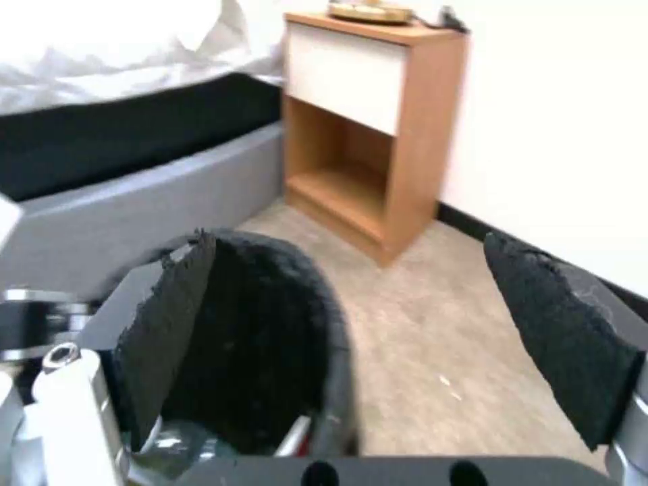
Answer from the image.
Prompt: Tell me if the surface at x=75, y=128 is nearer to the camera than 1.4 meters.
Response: Yes.

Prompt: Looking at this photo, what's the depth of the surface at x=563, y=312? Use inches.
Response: 3.4 inches.

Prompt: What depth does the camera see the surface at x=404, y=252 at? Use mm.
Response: 945 millimeters.

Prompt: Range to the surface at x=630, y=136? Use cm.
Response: 72.1 centimeters.

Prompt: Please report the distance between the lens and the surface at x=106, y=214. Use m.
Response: 0.702 meters.

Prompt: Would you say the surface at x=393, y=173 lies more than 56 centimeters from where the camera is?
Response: Yes.

